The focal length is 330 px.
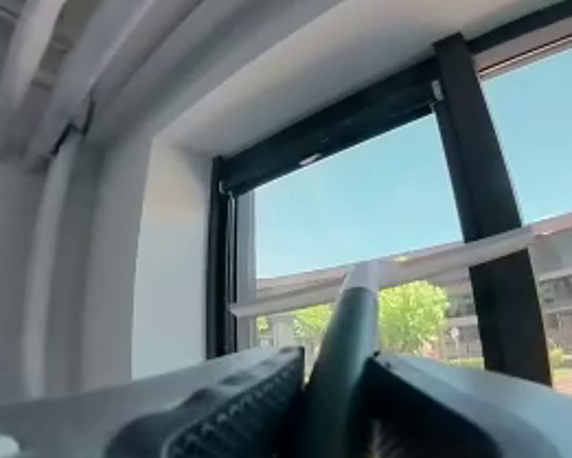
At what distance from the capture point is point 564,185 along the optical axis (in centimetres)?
48.4

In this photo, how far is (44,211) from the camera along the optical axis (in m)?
1.223

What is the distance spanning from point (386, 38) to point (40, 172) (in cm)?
173.1

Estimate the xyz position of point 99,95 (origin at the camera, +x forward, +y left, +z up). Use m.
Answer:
(1.119, 0.704, 0.477)

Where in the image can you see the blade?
[384,270]

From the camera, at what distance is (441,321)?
631 millimetres

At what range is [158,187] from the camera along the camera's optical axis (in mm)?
1015

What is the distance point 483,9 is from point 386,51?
23.1 centimetres

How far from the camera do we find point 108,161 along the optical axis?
133.0 cm

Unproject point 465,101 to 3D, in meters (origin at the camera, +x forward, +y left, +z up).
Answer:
(0.565, -0.351, 0.249)

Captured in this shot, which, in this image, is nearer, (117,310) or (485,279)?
(485,279)

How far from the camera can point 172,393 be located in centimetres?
7.7

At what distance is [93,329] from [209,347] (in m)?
0.503

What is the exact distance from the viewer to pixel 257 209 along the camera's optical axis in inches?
44.94

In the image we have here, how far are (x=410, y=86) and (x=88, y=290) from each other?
1341 mm

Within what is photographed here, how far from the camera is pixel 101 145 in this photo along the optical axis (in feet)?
4.527

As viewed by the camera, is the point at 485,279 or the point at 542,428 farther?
the point at 485,279

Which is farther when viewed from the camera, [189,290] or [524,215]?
[189,290]
